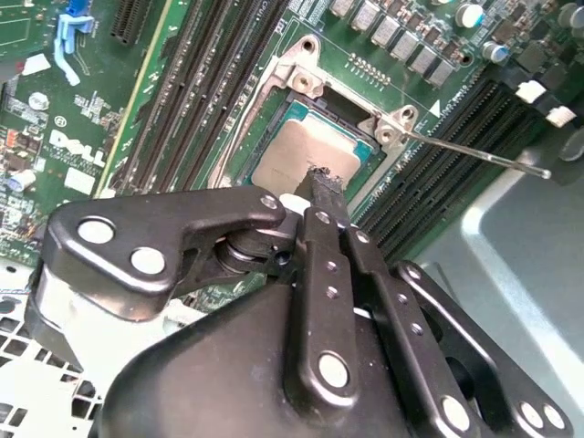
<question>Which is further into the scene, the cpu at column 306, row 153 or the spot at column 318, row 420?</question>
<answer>the cpu at column 306, row 153</answer>
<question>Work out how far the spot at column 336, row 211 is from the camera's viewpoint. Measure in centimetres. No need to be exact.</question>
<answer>14 centimetres</answer>
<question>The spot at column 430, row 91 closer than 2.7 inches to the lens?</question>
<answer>nope</answer>
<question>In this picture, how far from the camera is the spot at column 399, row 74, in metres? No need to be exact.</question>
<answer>0.16 metres</answer>
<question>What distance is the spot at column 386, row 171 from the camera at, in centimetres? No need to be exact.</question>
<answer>19 centimetres</answer>
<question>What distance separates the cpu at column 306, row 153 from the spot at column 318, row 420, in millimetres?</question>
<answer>129 millimetres</answer>
